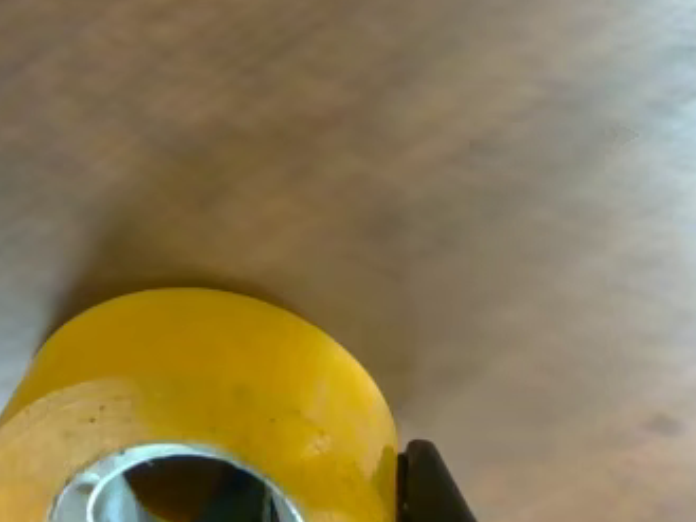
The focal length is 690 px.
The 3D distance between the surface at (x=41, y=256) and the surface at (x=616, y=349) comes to 3.2 inches.
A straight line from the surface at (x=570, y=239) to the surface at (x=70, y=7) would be 2.7 inches long.
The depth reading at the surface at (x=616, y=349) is 4.0 inches.
